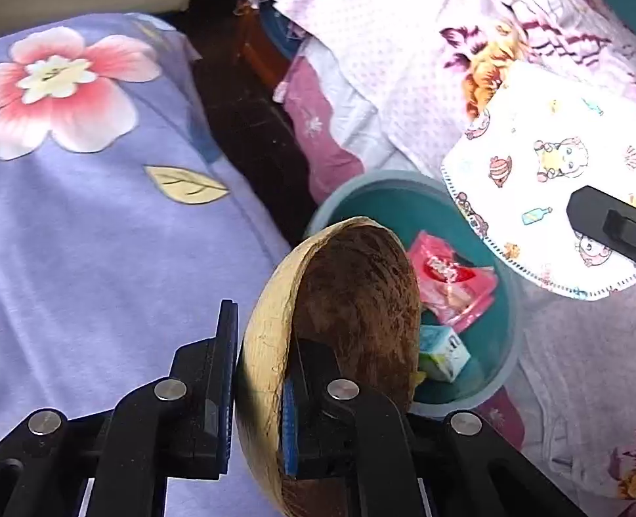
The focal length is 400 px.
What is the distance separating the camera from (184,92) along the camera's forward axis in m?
0.290

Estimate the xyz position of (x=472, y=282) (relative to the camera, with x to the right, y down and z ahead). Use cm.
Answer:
(17.0, 2.9, 41.9)

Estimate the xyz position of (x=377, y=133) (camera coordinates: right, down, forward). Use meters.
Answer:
(0.084, -0.167, 0.526)

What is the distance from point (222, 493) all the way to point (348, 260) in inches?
5.30

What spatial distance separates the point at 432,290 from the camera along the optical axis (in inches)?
17.07

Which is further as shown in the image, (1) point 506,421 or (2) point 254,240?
(1) point 506,421

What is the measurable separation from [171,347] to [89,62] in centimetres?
22.9

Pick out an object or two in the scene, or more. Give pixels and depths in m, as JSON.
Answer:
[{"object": "lilac flowered bedspread", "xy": [52, 259], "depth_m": 0.189}, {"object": "teal bin", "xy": [499, 364], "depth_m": 0.346}, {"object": "pink floral quilt", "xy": [427, 3], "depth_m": 0.397}, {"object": "small carton", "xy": [444, 354], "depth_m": 0.389}]

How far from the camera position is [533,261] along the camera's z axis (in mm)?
137

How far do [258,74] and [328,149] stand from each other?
13.03 inches

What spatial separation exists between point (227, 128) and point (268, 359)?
3.093 ft

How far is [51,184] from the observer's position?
0.204 meters

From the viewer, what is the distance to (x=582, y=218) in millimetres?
128

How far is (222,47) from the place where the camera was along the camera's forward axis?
106.5cm

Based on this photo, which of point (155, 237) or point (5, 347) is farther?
point (155, 237)

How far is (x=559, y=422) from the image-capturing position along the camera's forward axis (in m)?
0.440

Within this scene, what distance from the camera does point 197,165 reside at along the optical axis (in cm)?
25.1

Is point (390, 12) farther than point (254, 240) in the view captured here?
Yes
